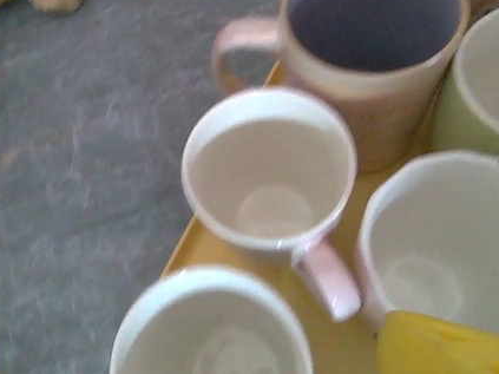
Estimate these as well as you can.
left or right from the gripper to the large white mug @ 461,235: Right
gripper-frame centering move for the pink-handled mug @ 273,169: 5.5 centimetres right, then 5.8 centimetres down
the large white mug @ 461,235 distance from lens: 23.0 centimetres
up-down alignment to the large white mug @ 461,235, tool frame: 6.3 centimetres down
